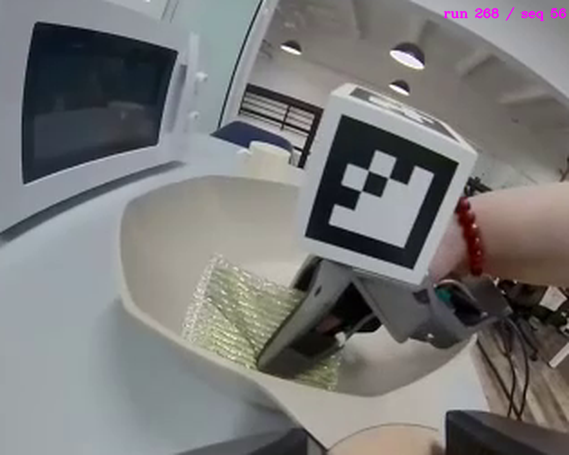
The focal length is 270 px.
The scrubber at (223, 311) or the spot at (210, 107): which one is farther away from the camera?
The spot at (210, 107).
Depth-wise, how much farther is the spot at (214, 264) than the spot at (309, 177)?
9.4 centimeters.
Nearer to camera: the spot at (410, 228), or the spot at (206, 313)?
The spot at (410, 228).
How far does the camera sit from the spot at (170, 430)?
15.4 centimeters.
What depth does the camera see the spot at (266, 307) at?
19.9 centimeters.
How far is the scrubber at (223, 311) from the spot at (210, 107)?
236.8 centimeters.
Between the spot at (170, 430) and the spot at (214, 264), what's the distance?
11.9 centimeters.
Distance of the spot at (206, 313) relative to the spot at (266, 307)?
4.3 centimeters.
